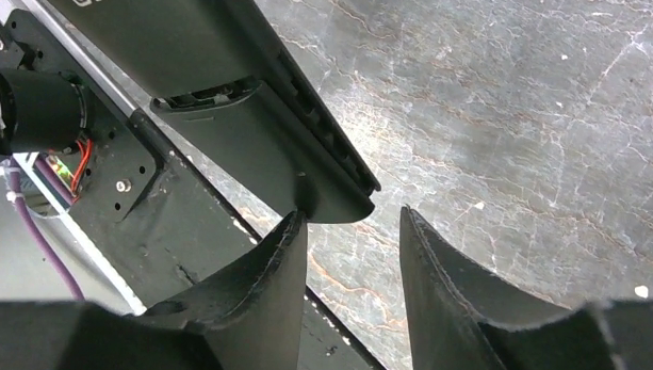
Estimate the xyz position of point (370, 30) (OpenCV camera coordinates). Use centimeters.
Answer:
(2.8, -9.8, 28.7)

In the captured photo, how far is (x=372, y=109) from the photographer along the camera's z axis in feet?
0.961

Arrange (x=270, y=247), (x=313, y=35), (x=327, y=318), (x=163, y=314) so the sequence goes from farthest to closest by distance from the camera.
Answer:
(x=327, y=318), (x=313, y=35), (x=270, y=247), (x=163, y=314)

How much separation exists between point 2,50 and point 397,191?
364 millimetres

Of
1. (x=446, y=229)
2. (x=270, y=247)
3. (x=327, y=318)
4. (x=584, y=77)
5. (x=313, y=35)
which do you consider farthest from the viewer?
(x=327, y=318)

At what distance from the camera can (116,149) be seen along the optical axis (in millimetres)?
372

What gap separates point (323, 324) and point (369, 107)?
153 millimetres

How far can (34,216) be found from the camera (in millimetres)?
429

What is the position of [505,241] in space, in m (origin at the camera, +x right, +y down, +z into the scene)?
(0.107, 0.034, 0.270)

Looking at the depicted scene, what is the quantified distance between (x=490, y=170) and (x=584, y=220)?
2.30 inches

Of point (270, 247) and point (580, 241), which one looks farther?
point (580, 241)

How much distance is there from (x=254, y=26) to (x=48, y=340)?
75 mm

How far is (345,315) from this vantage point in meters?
0.318

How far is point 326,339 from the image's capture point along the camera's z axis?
0.325 meters

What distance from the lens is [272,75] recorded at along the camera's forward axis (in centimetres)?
10.3

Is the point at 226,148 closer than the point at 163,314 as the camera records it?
No

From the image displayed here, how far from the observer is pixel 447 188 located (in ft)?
0.917

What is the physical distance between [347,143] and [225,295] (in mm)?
62

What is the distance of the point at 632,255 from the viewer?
0.243 metres

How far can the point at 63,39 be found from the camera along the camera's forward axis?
39.1cm

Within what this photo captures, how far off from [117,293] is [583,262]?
35.4 centimetres

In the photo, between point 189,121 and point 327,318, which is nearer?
point 189,121

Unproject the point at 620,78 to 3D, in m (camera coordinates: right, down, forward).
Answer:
(0.159, -0.057, 0.234)
